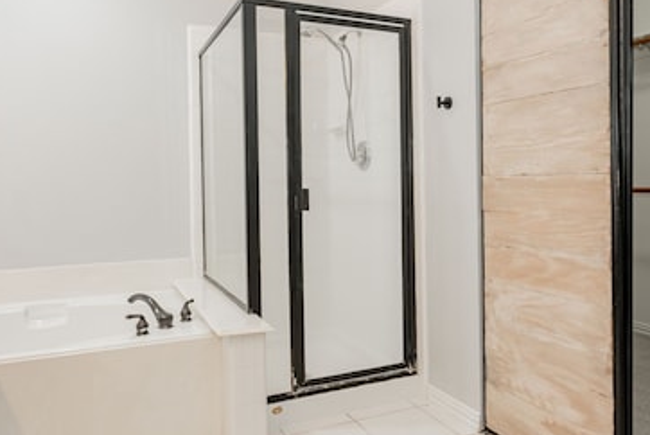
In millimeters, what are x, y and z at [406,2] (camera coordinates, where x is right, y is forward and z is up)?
(409, 2737, 1074)

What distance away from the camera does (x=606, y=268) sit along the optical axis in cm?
182

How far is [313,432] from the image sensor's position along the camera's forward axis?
99.0 inches

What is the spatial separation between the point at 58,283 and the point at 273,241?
1.33m

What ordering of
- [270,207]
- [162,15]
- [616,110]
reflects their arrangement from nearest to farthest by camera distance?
1. [616,110]
2. [270,207]
3. [162,15]

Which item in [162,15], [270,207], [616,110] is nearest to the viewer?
[616,110]

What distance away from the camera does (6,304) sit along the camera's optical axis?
295 centimetres

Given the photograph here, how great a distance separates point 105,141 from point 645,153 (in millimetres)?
3429

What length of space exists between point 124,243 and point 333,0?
1.98 metres

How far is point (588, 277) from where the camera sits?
1884mm

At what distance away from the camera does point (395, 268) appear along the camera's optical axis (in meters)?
2.82

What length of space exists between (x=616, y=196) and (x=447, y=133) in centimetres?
89

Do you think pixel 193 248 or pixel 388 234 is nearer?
pixel 388 234

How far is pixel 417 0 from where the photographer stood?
2.66 metres

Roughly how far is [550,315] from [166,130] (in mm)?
2271

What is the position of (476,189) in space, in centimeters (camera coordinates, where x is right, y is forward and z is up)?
(64, 236, 12)

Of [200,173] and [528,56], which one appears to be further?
[200,173]

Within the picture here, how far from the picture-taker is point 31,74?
116 inches

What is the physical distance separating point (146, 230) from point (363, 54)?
159 cm

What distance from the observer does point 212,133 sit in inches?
120

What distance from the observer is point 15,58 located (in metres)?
2.91

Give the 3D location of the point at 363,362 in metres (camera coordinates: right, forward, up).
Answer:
(0.19, 2.78, -0.70)

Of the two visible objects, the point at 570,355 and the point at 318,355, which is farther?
the point at 318,355
